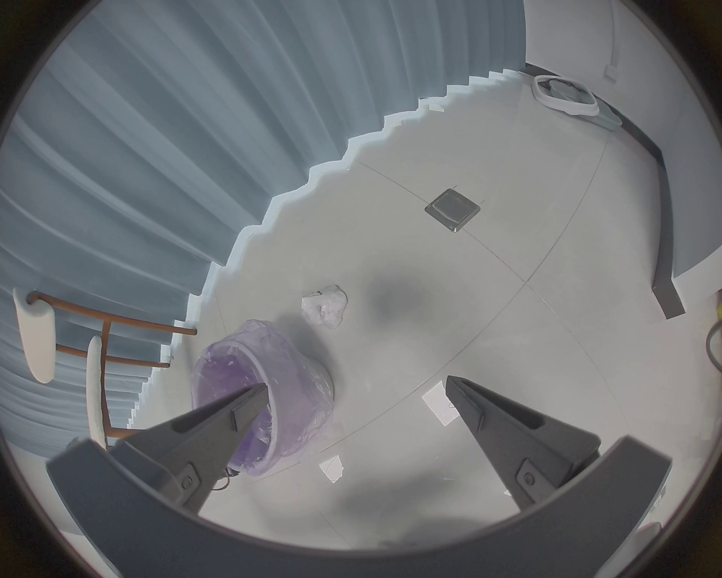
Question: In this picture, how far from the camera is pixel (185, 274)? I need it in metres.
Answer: 0.607 metres

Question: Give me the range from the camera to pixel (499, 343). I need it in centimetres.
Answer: 36.1 centimetres

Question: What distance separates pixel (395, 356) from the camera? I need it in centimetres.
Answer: 42.7 centimetres

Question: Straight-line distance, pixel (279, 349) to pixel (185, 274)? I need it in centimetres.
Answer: 64.1 centimetres

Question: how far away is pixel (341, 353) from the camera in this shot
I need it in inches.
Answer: 18.5 inches

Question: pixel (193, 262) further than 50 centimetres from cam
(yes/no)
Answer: yes

